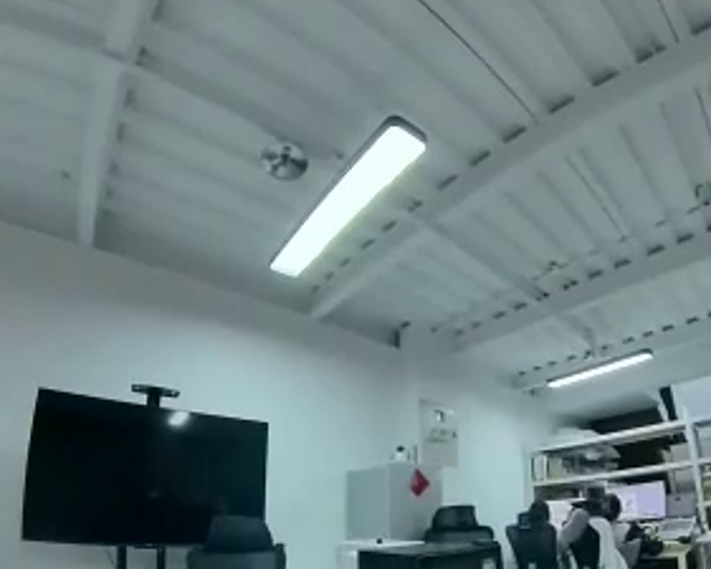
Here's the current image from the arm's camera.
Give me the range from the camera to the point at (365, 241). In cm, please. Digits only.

417.5

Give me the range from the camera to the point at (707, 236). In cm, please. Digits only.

315.6

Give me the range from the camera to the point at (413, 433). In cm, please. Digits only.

475.0

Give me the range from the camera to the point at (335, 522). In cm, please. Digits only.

368.8

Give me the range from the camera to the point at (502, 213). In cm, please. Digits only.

359.9

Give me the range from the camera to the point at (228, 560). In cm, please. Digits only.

226.5

